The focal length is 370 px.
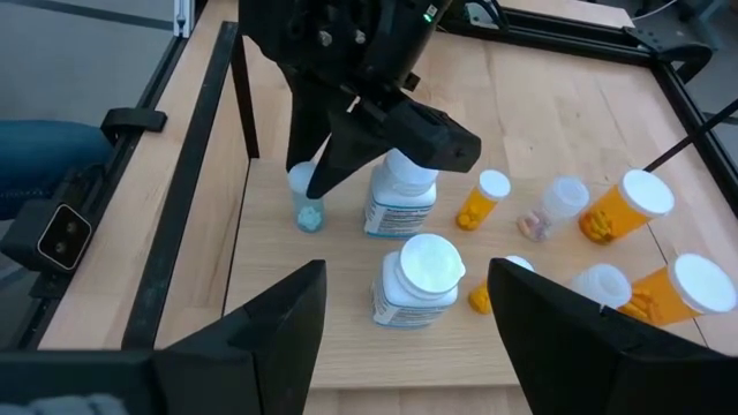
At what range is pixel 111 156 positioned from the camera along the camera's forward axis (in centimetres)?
37.8

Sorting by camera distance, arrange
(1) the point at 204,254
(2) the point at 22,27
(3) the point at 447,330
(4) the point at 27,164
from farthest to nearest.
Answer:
(2) the point at 22,27
(4) the point at 27,164
(1) the point at 204,254
(3) the point at 447,330

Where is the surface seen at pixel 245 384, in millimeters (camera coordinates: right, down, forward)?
(-19, 26, 55)

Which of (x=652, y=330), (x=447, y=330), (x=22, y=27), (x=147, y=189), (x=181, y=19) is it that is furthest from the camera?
(x=22, y=27)

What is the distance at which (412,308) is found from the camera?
23.9 cm

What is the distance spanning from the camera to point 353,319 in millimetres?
284

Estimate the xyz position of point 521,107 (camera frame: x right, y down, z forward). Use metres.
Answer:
(0.211, -0.144, 0.521)

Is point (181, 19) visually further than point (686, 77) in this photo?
No

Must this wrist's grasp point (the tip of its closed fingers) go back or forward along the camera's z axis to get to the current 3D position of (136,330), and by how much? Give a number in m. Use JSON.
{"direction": "forward", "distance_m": 0.025}

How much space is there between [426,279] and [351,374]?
0.099 m

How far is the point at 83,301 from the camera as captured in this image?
301 millimetres

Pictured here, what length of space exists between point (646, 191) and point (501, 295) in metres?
0.295

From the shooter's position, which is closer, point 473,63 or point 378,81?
point 378,81

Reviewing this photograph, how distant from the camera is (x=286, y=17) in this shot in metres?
0.163

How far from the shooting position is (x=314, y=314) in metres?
0.089

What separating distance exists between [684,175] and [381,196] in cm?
47.7

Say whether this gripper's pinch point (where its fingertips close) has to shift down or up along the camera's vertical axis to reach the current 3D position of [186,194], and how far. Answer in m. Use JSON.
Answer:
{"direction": "up", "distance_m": 0.026}

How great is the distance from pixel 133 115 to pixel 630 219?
0.500 m

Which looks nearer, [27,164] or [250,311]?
[250,311]

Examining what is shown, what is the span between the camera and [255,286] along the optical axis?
0.934 feet

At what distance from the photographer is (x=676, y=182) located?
0.491 meters

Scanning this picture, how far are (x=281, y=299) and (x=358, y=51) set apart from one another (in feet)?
0.520

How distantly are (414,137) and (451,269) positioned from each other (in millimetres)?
87

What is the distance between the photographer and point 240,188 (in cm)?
37.9

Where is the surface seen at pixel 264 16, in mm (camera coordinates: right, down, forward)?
(-49, -89, 170)

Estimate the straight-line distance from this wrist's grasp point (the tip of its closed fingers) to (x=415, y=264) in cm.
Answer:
11.7

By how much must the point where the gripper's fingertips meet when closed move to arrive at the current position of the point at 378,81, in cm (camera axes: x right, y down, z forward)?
(-0.6, -9.2, 10.3)
